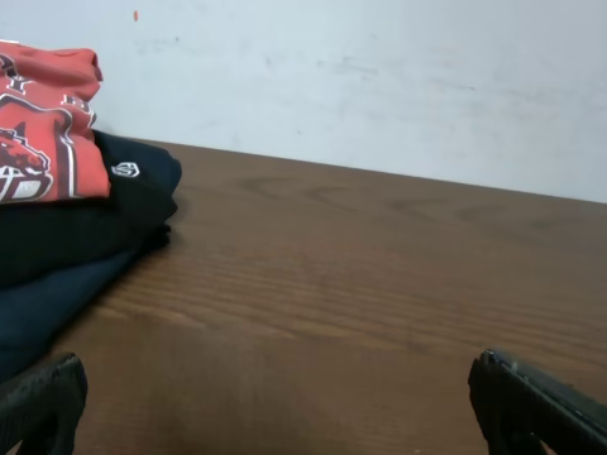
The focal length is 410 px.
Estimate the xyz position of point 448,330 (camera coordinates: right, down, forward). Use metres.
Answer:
(0.126, 0.090, 0.364)

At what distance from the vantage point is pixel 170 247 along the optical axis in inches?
15.50

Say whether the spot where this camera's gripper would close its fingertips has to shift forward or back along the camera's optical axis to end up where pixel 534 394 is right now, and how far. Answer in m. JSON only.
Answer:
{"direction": "back", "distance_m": 0.019}

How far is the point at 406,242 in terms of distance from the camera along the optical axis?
1.572 ft

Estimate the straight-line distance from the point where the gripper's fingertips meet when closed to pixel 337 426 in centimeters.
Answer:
19.9

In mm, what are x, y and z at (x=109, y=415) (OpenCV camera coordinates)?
(-119, 115, 243)

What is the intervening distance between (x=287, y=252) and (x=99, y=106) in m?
0.380

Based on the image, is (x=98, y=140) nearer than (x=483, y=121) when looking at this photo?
Yes

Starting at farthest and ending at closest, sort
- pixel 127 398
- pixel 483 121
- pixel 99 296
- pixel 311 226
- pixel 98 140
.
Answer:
1. pixel 483 121
2. pixel 311 226
3. pixel 98 140
4. pixel 99 296
5. pixel 127 398

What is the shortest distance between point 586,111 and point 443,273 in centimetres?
36.2

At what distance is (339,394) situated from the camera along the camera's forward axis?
11.32 inches

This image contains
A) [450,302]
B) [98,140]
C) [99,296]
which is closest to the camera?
[99,296]

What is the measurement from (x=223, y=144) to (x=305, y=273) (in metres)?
0.295

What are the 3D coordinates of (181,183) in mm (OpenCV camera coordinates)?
(-152, -54, 502)

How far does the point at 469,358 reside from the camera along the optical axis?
0.341 meters

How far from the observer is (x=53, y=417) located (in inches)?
3.14

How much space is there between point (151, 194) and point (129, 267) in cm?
7.8

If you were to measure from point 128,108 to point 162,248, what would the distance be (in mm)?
296

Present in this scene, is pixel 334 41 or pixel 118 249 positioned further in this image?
pixel 334 41

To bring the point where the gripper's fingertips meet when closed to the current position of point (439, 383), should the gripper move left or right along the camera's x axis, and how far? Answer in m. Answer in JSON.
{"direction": "right", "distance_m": 0.108}

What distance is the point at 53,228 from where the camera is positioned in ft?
0.852

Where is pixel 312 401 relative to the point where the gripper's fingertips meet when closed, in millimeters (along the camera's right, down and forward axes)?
(12, 84, 185)

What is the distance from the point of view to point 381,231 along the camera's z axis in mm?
488

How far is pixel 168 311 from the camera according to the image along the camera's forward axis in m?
0.324

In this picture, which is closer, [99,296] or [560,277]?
[99,296]

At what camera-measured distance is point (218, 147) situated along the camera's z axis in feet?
1.995

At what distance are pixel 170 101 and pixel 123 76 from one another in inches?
2.81
